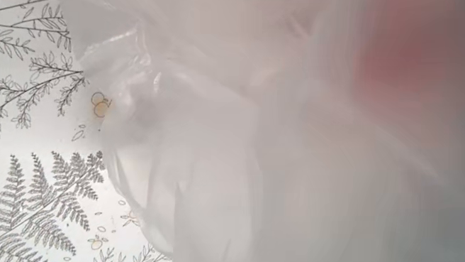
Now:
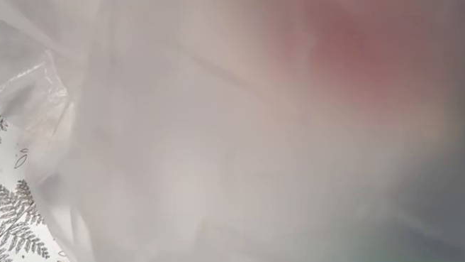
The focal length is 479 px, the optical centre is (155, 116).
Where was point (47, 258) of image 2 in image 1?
[88, 231]
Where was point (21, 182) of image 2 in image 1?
[75, 155]
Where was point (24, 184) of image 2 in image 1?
[77, 156]
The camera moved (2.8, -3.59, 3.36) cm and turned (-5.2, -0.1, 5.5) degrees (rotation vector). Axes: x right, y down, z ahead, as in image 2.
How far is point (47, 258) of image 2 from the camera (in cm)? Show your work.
Same point in image 1: (88, 231)
Lens distortion: small, but non-square pixels can throw off triangulation
Estimated depth ≈ 30.1 cm
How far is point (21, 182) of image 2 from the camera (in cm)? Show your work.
Same point in image 1: (75, 155)
Lens distortion: small
Without the rotation = (75, 155) rotated by (5.2, 0.1, -5.5) degrees = (78, 119)
Disparity in y = 119 - 182 = -63 px
Pixels from centre = 119 - 116 = 3 px
Depth = (focal length · move down - pixels from centre · move ahead) / disparity = (479 · (-3.59) - 3 · 3.36) / (-63) = (-1719.61 - 10.08) / (-63) = -1729.69 / (-63) = 27.5 cm
